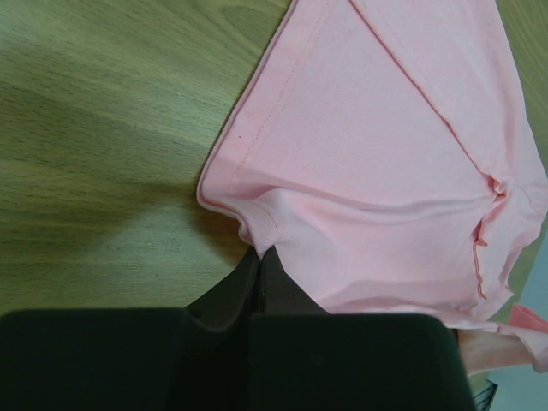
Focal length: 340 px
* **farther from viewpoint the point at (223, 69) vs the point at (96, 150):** the point at (223, 69)
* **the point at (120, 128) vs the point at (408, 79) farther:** the point at (408, 79)
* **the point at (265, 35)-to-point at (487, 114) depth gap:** 17.7 centimeters
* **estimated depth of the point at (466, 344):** 51.4 centimeters
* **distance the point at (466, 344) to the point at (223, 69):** 54.8 centimeters
